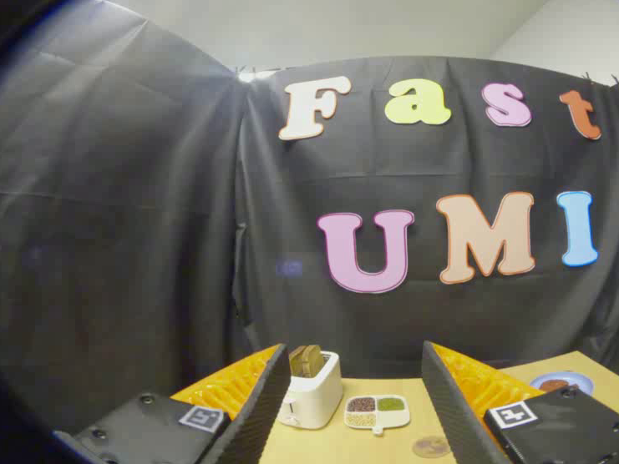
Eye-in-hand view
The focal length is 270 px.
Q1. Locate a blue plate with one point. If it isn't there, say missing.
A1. [560, 383]

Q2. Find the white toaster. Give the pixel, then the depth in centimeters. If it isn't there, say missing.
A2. [312, 396], 44.5 cm

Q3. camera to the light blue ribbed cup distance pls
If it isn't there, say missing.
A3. missing

